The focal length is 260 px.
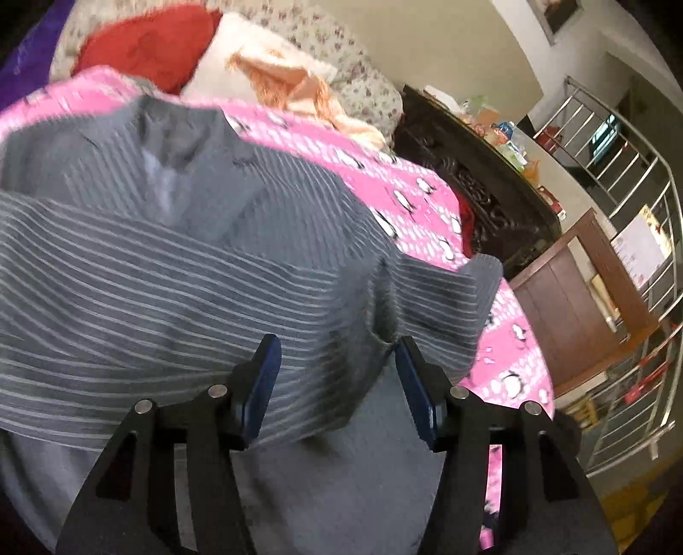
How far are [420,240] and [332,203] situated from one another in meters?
0.19

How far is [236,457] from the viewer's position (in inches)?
4.93

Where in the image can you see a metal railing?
[632, 179]

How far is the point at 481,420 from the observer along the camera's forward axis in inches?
2.49

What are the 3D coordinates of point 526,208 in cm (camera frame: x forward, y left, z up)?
(66.9, -60.7, 22.3)

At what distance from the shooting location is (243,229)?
0.21m

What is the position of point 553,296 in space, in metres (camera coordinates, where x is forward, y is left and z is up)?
(0.533, -0.580, -0.051)

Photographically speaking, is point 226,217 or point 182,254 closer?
point 182,254

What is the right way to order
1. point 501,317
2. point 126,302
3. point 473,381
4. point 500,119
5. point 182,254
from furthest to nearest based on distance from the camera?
point 500,119 → point 501,317 → point 473,381 → point 182,254 → point 126,302

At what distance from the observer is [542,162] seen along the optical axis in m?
1.28

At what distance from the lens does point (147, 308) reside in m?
0.14

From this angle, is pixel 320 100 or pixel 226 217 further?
pixel 320 100

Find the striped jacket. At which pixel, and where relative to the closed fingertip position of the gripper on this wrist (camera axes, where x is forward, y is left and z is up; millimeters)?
(171, 278), offset (26, 116, 35)

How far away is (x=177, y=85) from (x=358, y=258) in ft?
2.18

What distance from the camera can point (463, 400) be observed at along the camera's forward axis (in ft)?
0.24

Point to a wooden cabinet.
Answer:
(572, 299)

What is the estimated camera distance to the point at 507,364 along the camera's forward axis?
0.36 m

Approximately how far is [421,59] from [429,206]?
3.401 feet

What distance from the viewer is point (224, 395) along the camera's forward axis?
0.08 metres

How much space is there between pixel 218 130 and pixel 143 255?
15.7 centimetres
